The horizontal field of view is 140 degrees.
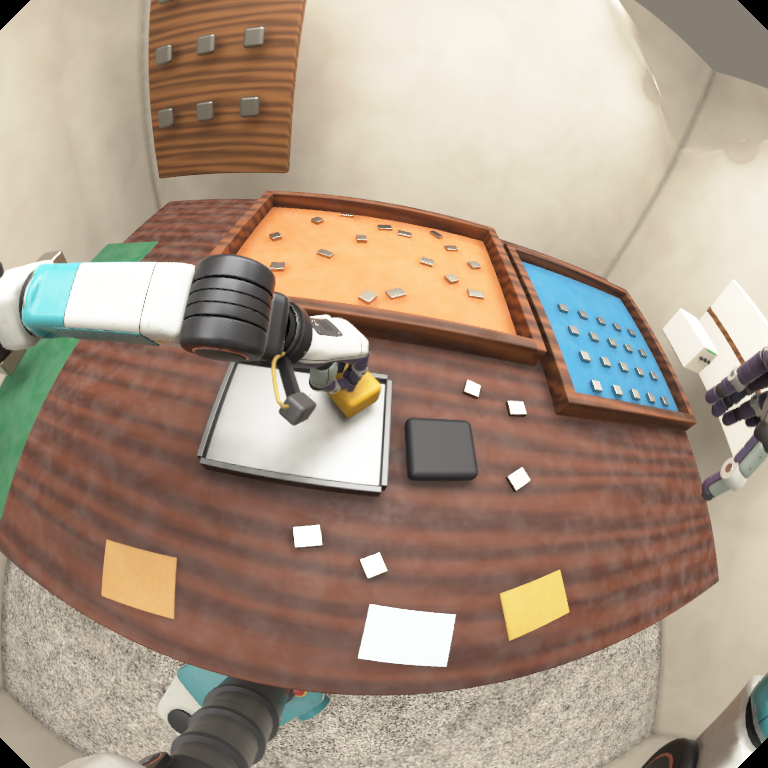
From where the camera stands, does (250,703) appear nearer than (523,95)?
Yes

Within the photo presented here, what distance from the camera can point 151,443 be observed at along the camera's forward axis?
1.306ft

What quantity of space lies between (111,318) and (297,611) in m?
0.380

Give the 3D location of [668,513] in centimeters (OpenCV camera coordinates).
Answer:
(65.6, 29.9, 47.0)

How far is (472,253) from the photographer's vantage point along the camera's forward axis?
0.868 meters

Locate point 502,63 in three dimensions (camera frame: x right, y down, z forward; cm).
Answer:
(61.3, -165.8, 93.1)

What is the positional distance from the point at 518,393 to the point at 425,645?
47.5 centimetres

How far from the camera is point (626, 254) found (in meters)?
1.696

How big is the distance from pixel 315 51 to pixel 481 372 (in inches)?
71.15

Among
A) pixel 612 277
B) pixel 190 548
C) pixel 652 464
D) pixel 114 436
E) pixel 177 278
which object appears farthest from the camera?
pixel 612 277

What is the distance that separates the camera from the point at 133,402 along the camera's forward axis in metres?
0.427

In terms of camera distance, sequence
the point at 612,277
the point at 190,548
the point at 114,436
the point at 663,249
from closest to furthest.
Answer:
the point at 190,548 → the point at 114,436 → the point at 663,249 → the point at 612,277

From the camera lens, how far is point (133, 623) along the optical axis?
0.787 feet

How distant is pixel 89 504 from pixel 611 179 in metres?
2.646

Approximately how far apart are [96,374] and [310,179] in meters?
1.693

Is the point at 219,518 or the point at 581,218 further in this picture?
the point at 581,218

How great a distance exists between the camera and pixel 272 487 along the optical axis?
40.7 cm

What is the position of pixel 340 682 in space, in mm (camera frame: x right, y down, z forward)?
(-55, 375, 266)

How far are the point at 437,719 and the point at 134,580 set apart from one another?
1185 millimetres

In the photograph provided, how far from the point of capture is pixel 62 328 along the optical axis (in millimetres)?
160

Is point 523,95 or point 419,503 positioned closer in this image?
point 419,503

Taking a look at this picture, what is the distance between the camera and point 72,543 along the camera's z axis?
0.267m

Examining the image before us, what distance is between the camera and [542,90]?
1010mm
